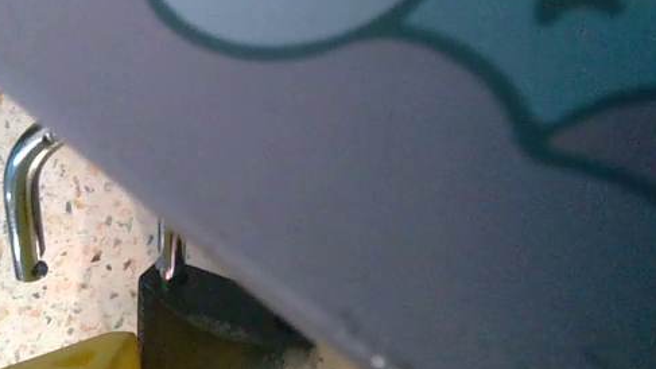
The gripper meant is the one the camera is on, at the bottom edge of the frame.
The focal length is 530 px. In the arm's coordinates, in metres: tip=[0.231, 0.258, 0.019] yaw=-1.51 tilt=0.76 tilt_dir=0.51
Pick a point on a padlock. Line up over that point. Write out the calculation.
Padlock: pixel (222, 368)
Where the gripper would land: (272, 360)
Offset right in the picture ≈ -0.003 m
Offset up in the picture ≈ 0.000 m
Picture right, in the arm's axes = (cos(yaw), sin(yaw)) = (cos(-1.51), sin(-1.51)) = (0.061, -0.998)
Picture up, in the arm's axes = (-sin(yaw), cos(yaw)) = (0.998, 0.061)
Move = offset right × picture right + offset up × picture up = -0.003 × (0.061, -0.998) + 0.000 × (0.998, 0.061) = (0.000, 0.003) m
New position = tip + move = (0.231, 0.258) + (0.000, 0.003) = (0.231, 0.261) m
Distance to move = √(0.000² + 0.003²) = 0.003 m
Already lined up (within 0.02 m)? 0.003 < 0.02, so yes
